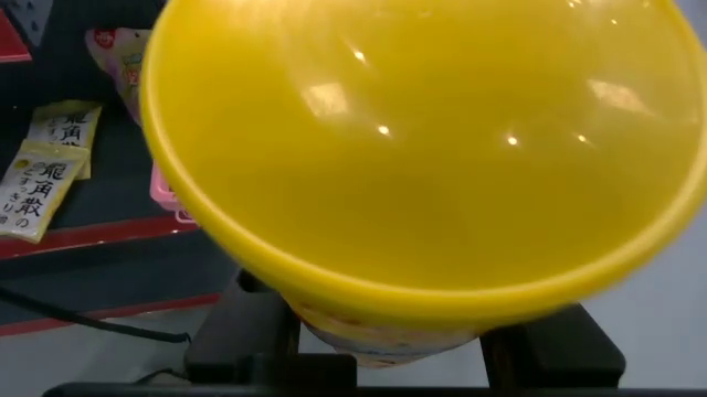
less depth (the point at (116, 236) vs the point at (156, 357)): the point at (116, 236)
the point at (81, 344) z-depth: 102.9 centimetres
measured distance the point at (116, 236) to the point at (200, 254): 36.5 centimetres
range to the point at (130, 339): 103.7 centimetres
